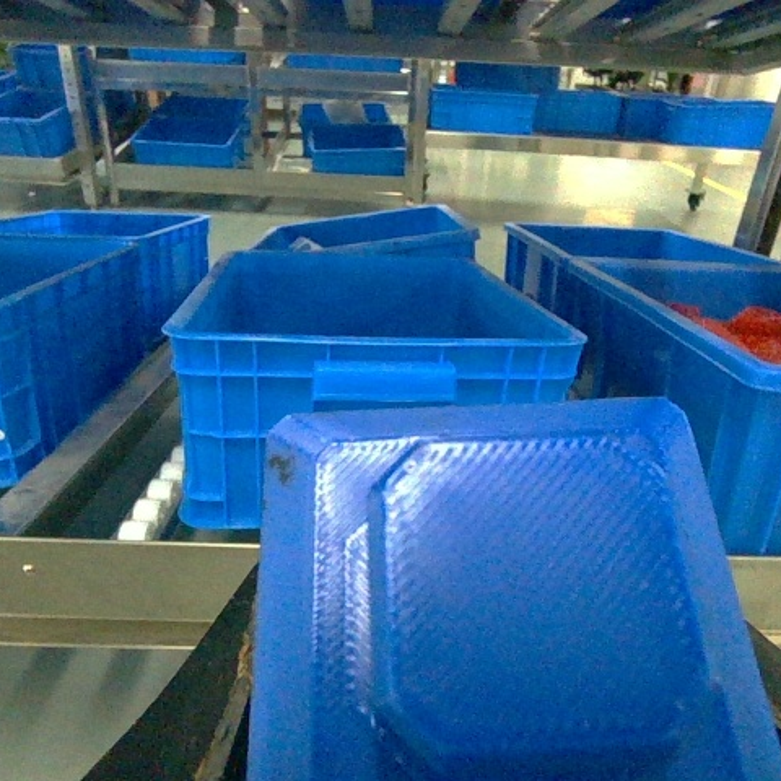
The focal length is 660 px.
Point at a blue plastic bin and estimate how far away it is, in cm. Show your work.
Pixel: (500, 594)
Endpoints: (259, 589), (734, 589)
Apparent span = 734 − 259 = 475 px
Physical span ≈ 4.7 cm
Depth = focal length × physical span / apparent span = 660 × 4.7 / 475 = 6.5 cm
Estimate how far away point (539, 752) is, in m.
0.060
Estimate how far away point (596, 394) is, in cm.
80.1
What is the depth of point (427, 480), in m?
0.065
